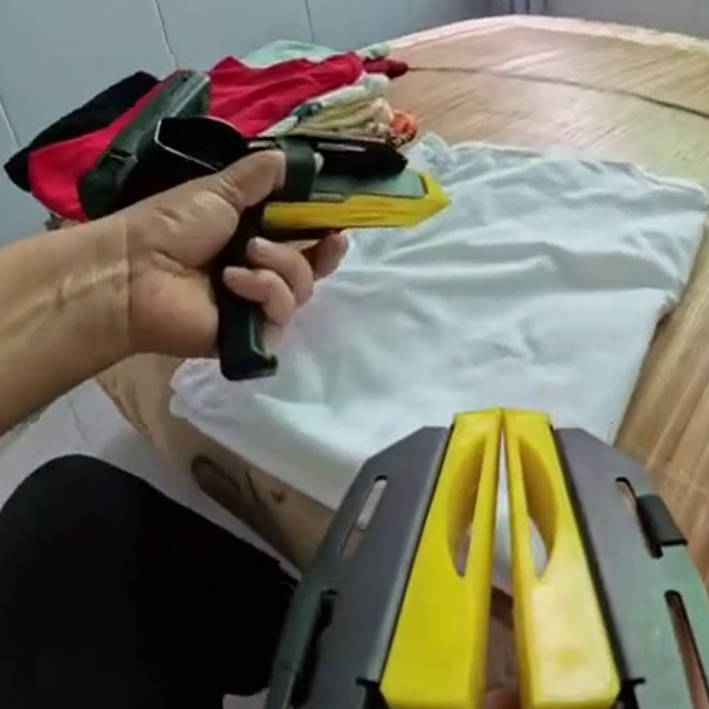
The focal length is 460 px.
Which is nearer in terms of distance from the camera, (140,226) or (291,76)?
(140,226)

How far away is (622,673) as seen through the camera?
4.6 cm

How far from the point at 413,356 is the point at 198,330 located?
0.412 feet

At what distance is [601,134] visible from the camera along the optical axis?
1.638 feet

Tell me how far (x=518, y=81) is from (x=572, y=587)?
88.5 centimetres

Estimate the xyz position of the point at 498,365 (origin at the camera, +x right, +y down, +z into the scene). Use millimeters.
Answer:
(83, 5, 259)

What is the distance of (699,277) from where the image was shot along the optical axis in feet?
0.866

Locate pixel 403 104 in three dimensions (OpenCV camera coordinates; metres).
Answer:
(0.056, -0.420, 0.732)

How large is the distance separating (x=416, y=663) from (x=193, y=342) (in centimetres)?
18.8

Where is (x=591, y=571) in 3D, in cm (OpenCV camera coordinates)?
(3.8, 3.6, 6.4)

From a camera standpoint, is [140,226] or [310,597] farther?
[140,226]

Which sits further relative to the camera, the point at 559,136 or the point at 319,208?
the point at 559,136

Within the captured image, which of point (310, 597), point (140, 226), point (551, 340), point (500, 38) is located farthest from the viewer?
point (500, 38)

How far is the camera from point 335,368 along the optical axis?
286 mm

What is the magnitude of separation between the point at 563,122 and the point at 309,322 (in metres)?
0.474

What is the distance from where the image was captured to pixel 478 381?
0.834 ft

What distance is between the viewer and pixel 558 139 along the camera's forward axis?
50.6cm

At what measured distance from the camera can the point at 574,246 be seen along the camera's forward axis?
1.031ft

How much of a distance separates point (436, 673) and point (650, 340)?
0.254 meters

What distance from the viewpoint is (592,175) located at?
37.0 centimetres

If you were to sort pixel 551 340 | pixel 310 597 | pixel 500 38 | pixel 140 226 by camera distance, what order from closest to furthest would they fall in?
pixel 310 597 → pixel 140 226 → pixel 551 340 → pixel 500 38

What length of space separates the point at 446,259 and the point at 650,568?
30.6 cm

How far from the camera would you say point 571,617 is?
5.6 centimetres
